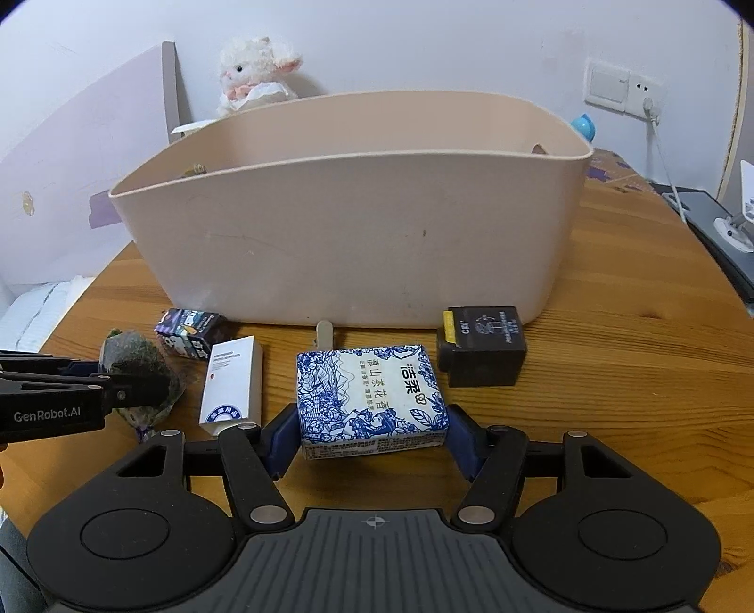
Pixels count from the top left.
After setting the jaws for the blue-and-white box at (x=367, y=401) and then reaching for the large beige tub at (x=381, y=207), is the jaw gap too wide or too narrow?

Too narrow.

Suppose the white carton at (x=231, y=399) moved straight down the image without any sideways drift. Would it end up in the right half of the frame?

No.

If the blue-and-white box at (x=367, y=401) and the large beige tub at (x=381, y=207) were each packed in a box cut exactly to size, which box would the blue-and-white box at (x=367, y=401) go into, the smaller box or the bigger box?

The smaller box.

In photo terms, if a rope tied to the white carton at (x=231, y=399) is pulled leftwards, does the white carton at (x=231, y=399) move away from the centre or toward the centre?

Away from the centre.

